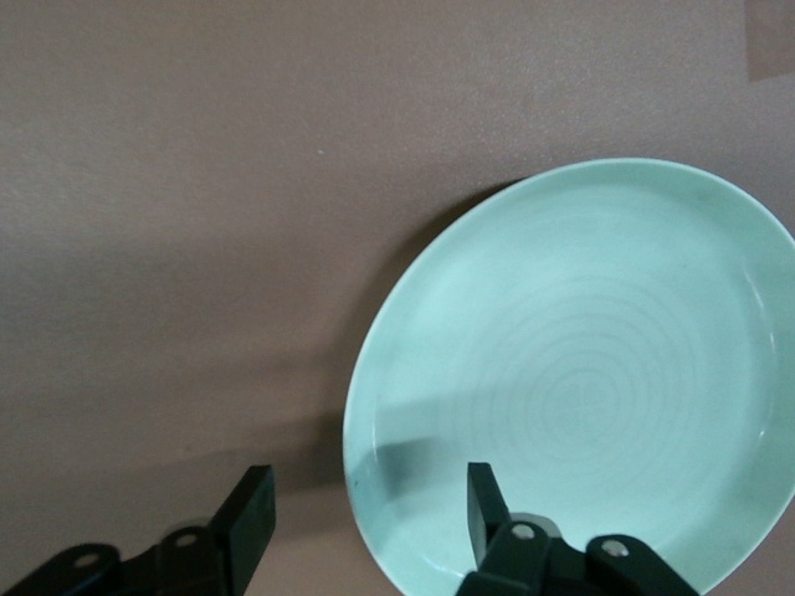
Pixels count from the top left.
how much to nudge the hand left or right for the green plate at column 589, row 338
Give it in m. right 0.080m
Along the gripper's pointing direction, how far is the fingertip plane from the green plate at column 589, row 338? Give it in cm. roughly 1.9cm
